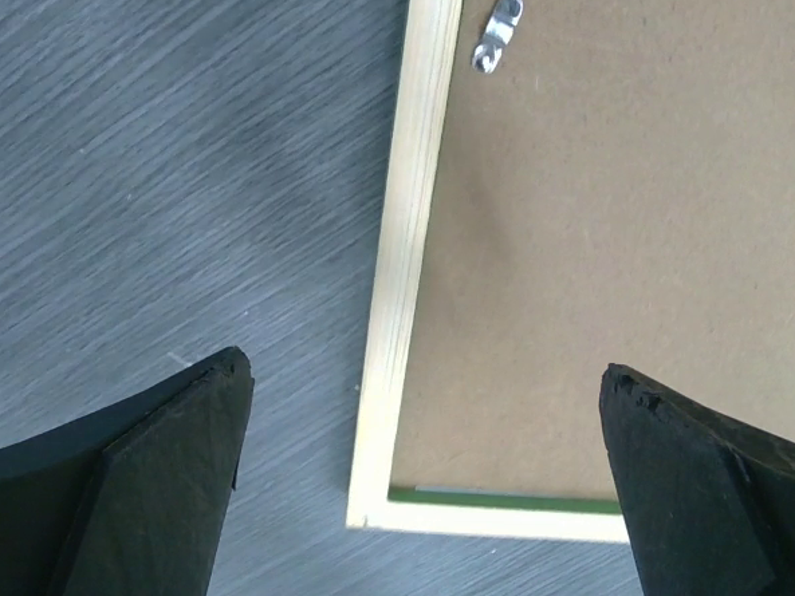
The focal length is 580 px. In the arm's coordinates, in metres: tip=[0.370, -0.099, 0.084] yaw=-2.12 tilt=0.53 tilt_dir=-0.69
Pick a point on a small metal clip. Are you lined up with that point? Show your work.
Small metal clip: at (507, 10)
Going straight down, the gripper lands at: (413, 284)
Offset right in the image ≈ 0.030 m
Offset up in the image ≈ 0.092 m
Image right, in the arm's axes = (cos(yaw), sin(yaw)) = (cos(-2.12), sin(-2.12)) = (-0.522, -0.853)
Image up, in the arm's axes = (-sin(yaw), cos(yaw)) = (0.853, -0.522)
Move = offset right · image right + offset up · image up = 0.030 · (-0.522, -0.853) + 0.092 · (0.853, -0.522) = (0.063, -0.074) m
Target = tip + move = (0.370, -0.099) + (0.063, -0.074) = (0.433, -0.173) m
Length of the move = √(0.063² + (-0.074)²) = 0.097 m
Lined up (within 0.02 m)? 0.097 ≥ 0.02, so no
